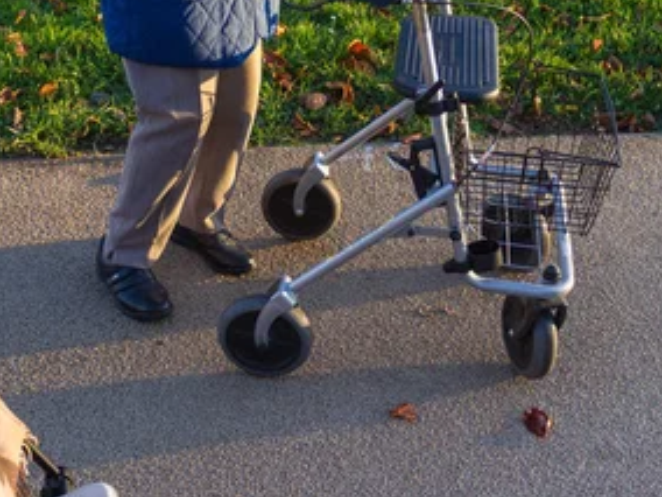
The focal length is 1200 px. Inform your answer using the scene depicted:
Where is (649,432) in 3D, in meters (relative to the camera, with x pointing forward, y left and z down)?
(3.22, -0.83, 0.48)

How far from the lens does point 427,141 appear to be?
3.40 m

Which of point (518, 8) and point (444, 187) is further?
point (518, 8)

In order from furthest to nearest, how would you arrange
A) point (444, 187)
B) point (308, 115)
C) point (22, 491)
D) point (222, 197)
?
point (308, 115) → point (222, 197) → point (444, 187) → point (22, 491)

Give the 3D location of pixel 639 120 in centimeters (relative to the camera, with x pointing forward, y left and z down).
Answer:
(468, -119, -50)

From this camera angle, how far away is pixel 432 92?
2987mm

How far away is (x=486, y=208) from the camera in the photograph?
3.41 meters

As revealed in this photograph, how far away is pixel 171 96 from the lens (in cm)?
327

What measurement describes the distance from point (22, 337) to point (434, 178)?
50.9 inches

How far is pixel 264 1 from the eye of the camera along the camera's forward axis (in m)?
3.38

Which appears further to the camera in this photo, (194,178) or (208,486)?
(194,178)

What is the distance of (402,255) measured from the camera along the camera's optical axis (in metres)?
3.92

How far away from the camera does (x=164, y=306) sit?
11.7ft

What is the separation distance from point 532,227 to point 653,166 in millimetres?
1215

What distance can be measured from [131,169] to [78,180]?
2.93 ft

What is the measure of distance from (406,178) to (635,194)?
2.61ft

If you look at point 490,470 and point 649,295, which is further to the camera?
point 649,295

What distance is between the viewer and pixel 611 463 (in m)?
3.12

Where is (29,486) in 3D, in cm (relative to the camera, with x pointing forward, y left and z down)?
(299, 75, 59)

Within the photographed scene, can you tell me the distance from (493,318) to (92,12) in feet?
8.31

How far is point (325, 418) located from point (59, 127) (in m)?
1.82

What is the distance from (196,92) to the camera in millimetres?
3281

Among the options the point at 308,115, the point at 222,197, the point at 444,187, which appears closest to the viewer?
the point at 444,187
